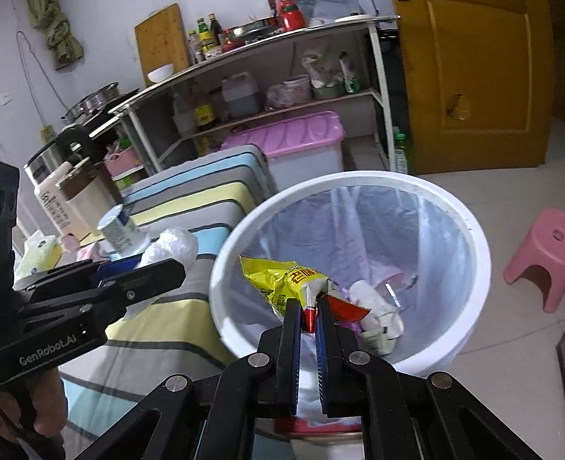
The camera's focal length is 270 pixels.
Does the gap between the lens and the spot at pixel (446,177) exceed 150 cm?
No

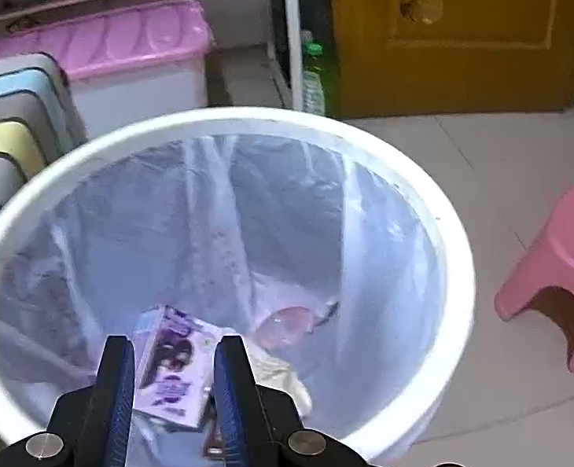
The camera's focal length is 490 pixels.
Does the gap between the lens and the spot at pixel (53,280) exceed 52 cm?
No

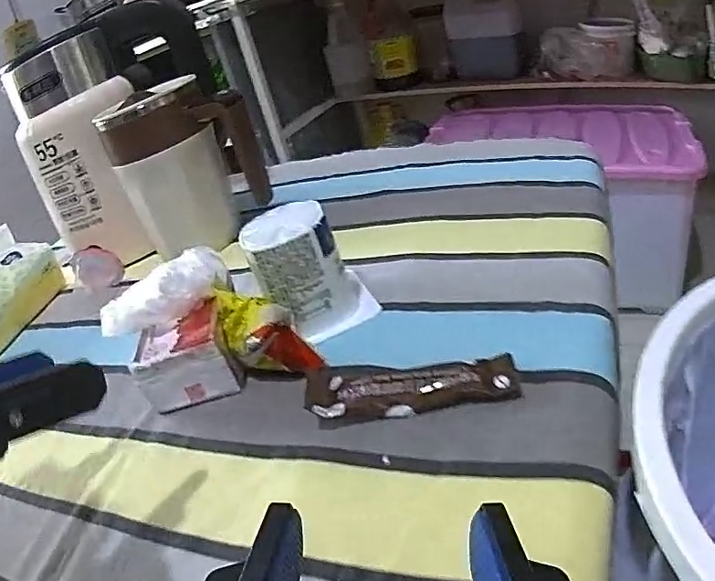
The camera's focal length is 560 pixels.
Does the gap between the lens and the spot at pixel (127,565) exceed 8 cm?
Yes

